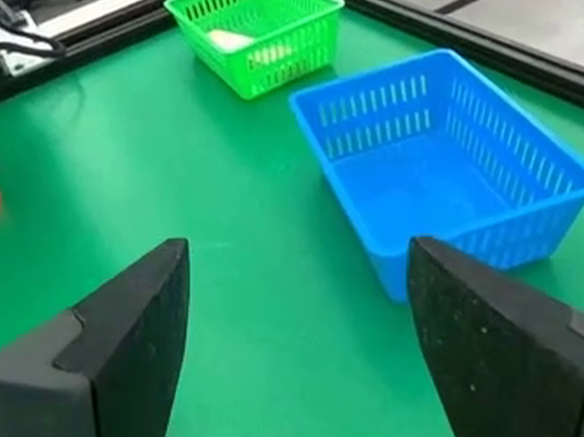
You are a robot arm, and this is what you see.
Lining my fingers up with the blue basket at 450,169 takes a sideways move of 12.2 centimetres right.
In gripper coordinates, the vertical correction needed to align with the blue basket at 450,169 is 7.3 centimetres down.
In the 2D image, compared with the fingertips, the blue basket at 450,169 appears higher.
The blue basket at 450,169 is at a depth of 35.5 centimetres.
